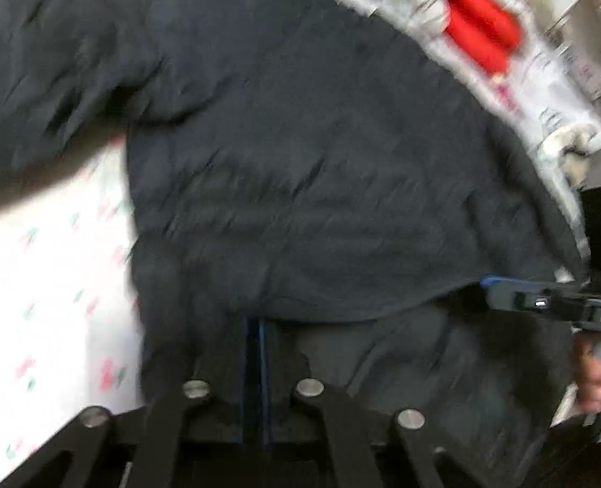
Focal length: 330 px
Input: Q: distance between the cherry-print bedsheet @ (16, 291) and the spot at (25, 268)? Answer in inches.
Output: 0.5
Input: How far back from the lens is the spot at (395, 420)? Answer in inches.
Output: 2.8
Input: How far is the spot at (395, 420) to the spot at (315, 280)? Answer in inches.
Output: 5.4
